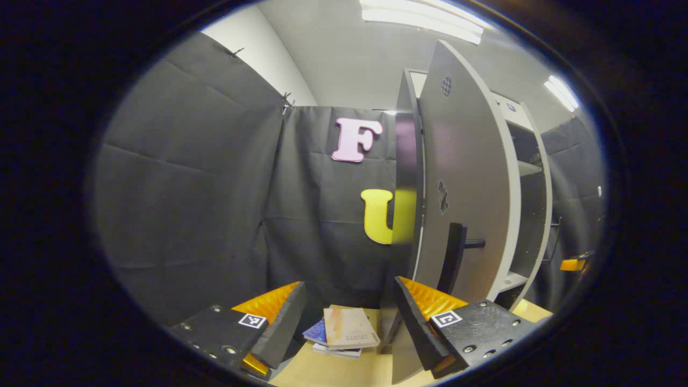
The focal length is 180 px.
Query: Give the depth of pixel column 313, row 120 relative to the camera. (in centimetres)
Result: about 110.1 centimetres
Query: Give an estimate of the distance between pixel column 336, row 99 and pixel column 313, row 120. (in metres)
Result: about 2.021 metres
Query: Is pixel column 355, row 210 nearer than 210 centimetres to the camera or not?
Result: yes
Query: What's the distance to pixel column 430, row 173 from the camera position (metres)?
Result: about 0.358 metres
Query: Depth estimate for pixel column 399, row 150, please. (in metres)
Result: about 0.636 metres
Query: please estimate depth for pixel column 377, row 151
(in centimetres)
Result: about 107.5 centimetres
